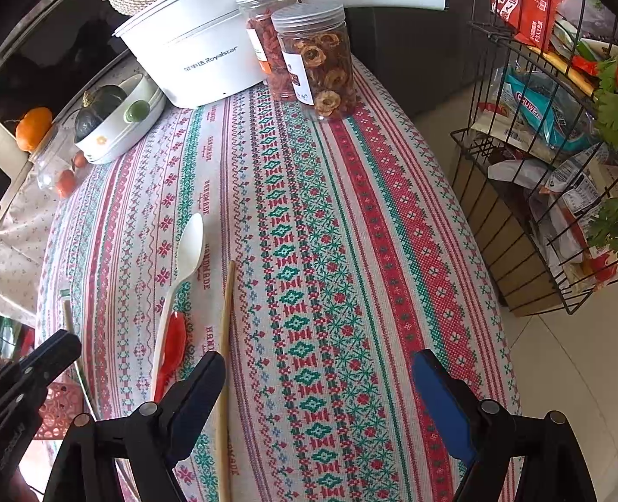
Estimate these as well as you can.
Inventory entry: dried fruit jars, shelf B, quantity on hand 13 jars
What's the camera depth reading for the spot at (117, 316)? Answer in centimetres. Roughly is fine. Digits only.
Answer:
21
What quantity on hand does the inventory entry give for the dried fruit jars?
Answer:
The entry gives 13 jars on hand.
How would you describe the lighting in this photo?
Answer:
Bright and fairly even
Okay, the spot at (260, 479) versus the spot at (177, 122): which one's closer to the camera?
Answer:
spot at (260, 479)
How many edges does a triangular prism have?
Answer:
Nine edges
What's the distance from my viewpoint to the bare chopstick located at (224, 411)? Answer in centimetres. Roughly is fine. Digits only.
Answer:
15
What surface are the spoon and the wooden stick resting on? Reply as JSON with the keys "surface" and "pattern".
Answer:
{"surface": "cloth-covered table", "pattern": "red, green and white decorative stripes"}
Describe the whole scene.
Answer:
A table with a patterned cloth holds a white spoon, a red utensil, a thin wooden stick, clear jars of dried food, a white container and a bowl of produce. A black wire basket full of packets stands to the right. Dark gripper fingers reach in from the bottom of the view.
